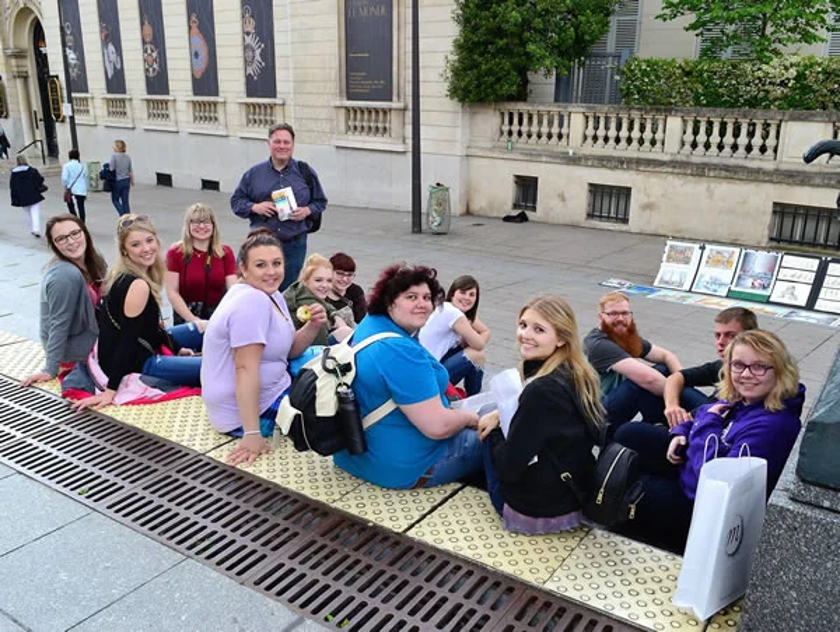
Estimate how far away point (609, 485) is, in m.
3.484
